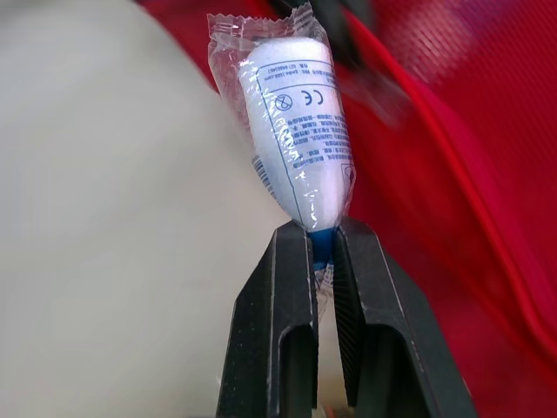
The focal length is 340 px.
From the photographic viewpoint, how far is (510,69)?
0.471ft

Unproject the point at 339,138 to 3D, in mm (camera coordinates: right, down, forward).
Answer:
(17, -19, 97)

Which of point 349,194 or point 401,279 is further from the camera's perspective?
point 349,194

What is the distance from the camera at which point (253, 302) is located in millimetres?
64

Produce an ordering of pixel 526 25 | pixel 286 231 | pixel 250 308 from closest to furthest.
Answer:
pixel 250 308 → pixel 286 231 → pixel 526 25

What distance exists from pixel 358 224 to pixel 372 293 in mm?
29

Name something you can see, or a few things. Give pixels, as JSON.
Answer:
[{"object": "clear-wrapped white packet", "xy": [300, 131]}]

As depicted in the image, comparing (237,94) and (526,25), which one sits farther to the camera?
(526,25)

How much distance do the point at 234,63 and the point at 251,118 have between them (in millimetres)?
21

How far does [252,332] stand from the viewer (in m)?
0.059

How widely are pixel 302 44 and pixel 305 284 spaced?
7.4cm

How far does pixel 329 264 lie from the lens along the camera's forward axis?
0.091m

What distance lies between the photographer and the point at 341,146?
0.097 metres

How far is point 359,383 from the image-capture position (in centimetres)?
6.3

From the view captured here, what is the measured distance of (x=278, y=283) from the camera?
0.216 ft

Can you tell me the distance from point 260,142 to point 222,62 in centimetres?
3.2

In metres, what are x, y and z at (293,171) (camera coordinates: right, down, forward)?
(0.004, -0.010, 0.092)

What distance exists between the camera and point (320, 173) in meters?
0.091
